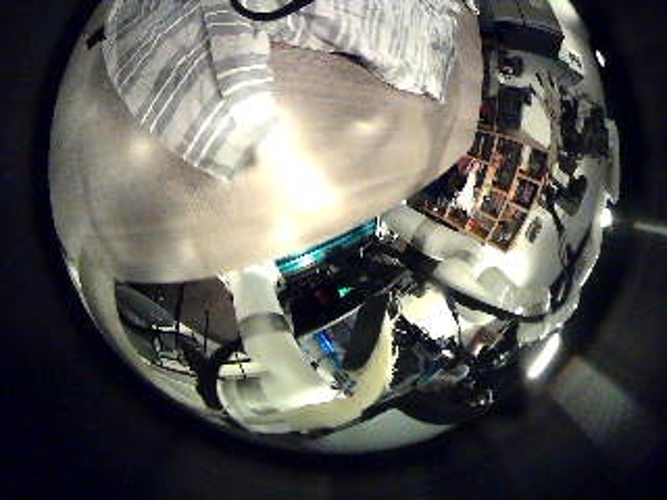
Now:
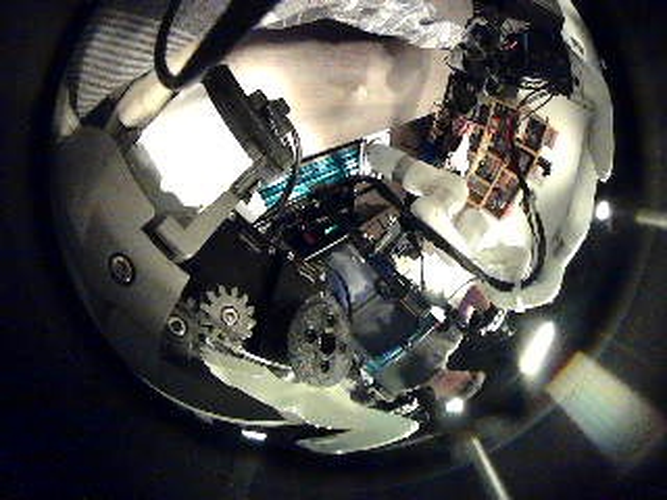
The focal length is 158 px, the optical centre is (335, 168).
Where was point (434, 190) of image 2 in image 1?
[456, 254]
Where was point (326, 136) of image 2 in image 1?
[353, 217]
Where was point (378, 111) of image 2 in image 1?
[402, 183]
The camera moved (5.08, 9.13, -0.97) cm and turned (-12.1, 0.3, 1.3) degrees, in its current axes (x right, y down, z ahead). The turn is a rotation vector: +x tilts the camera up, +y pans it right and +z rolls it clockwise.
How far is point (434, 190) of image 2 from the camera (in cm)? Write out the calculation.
In image 1: (456, 254)
Lens distortion: too large to triangulate
Depth by eye ≈ 33.3 cm
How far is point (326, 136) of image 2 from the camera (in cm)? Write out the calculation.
In image 1: (353, 217)
Lens distortion: small
Corrected for the turn = (353, 217) rotated by (12.1, -0.3, -1.3) degrees = (352, 182)
Shift in y = 182 - 136 = 46 px
Pixels from centre = 182 - 168 = 14 px
Depth = (focal length * move down - pixels from centre * move ahead) / shift = (158 * 9.13 - 14 * (-0.97)) / 46 = (1442.54 - (-13.58)) / 46 = 1456.12 / 46 = 31.7 cm
